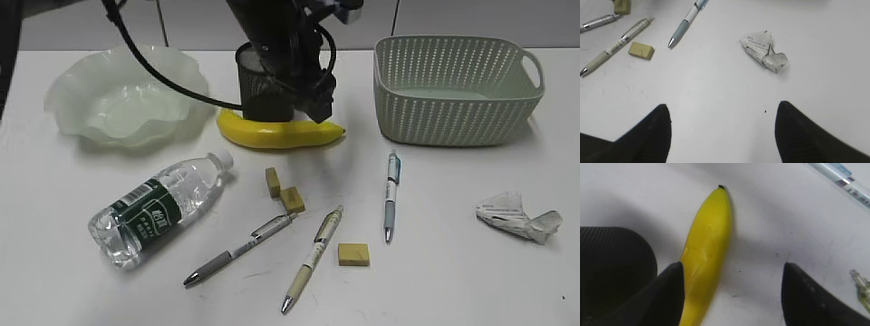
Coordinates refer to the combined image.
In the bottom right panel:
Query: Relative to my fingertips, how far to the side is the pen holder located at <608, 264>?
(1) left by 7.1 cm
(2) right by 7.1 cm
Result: 1
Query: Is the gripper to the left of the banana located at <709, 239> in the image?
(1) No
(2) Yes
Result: 1
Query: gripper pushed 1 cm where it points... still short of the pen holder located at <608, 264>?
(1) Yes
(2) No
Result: 1
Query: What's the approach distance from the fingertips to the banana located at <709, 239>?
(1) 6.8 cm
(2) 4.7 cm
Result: 1
